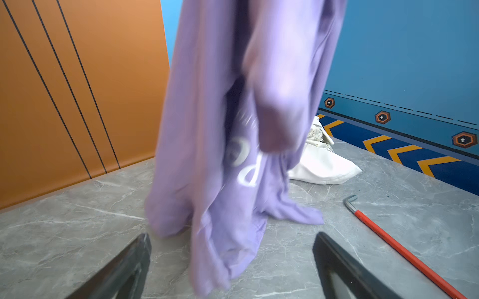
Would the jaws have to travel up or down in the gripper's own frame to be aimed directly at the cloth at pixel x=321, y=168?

down

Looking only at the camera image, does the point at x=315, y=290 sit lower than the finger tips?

yes

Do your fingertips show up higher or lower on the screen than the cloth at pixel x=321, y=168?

lower

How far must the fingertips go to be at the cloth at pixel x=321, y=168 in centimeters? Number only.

40.3

